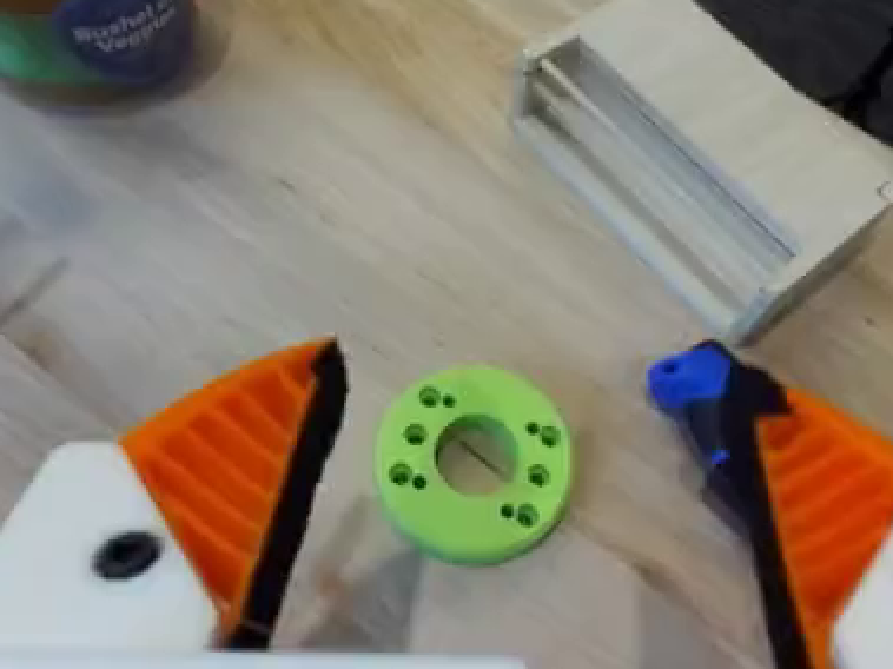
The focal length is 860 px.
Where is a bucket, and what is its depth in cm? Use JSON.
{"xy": [76, 31], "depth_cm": 40.1}
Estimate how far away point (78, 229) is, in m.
0.423
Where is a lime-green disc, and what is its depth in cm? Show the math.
Location: (470, 528)
Edge pixels: (375, 465), (571, 465)
Size in the image = 571 - 375 = 196 px
Real size ≈ 8.5 cm
Depth = focal length × real size / size in the image = 860 × 8.5 / 196 = 37.3 cm
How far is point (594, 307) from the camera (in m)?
0.444
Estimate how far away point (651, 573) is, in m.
0.385
